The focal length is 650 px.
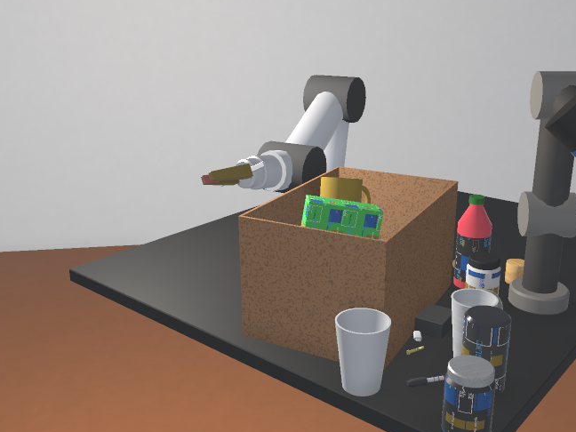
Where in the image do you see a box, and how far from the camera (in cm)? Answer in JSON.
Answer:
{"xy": [434, 321], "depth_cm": 111.0}

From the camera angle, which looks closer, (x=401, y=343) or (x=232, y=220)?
(x=401, y=343)

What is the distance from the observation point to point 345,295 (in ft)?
3.290

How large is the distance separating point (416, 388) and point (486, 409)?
0.521 feet

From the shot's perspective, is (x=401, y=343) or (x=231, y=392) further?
(x=231, y=392)

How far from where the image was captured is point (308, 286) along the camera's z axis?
40.67 inches

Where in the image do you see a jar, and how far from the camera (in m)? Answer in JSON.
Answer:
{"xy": [483, 272], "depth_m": 1.177}

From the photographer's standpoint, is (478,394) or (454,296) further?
(454,296)

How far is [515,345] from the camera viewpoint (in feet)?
3.559

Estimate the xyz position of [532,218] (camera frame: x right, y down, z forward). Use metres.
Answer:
(0.436, 0.004, 1.141)

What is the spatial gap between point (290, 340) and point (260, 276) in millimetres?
119

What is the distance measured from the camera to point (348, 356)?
932mm

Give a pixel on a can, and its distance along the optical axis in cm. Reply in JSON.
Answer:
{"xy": [488, 339], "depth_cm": 90.8}

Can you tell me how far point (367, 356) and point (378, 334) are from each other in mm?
38

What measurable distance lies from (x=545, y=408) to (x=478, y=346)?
1562 mm

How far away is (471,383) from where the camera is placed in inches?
31.97

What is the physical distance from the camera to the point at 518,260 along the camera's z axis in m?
1.327

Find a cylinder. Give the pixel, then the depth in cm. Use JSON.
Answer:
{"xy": [514, 269], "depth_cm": 130.5}

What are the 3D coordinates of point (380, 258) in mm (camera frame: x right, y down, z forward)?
(138, 63, 953)

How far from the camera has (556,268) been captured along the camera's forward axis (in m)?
1.183

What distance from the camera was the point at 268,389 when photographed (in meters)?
2.399
